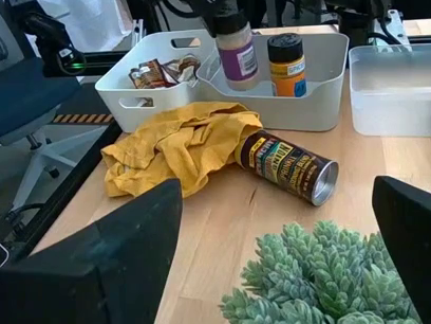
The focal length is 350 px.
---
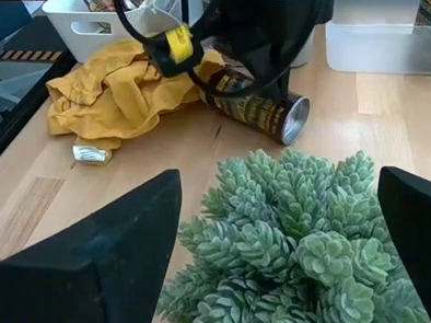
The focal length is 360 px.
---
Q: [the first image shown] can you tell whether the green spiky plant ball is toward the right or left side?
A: Right
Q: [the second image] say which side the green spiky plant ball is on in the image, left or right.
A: Right
